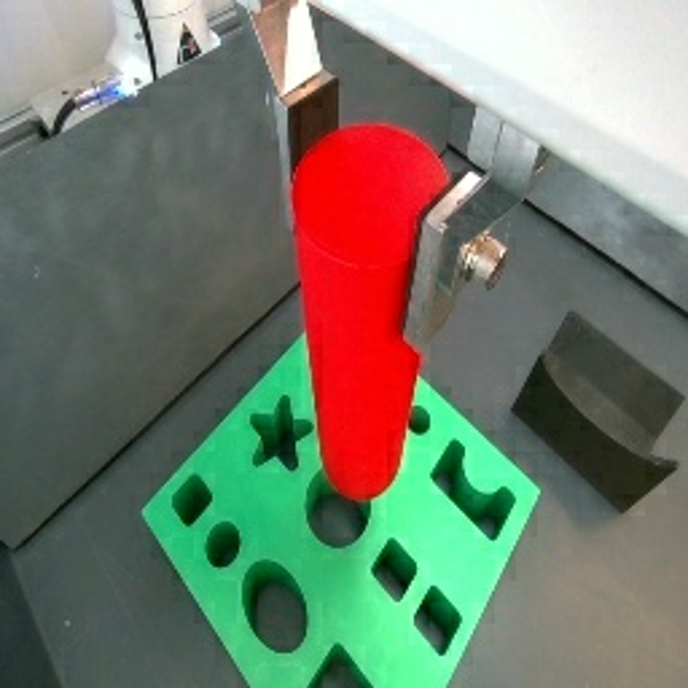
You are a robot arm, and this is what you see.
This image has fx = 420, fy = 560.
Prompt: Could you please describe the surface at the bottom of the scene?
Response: A flat, dark grey surface

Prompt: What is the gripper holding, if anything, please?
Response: The gripper is holding a red cylinder between its fingers.

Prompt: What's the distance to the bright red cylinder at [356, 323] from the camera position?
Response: roughly 144 mm

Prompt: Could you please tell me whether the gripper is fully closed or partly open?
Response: Partly open

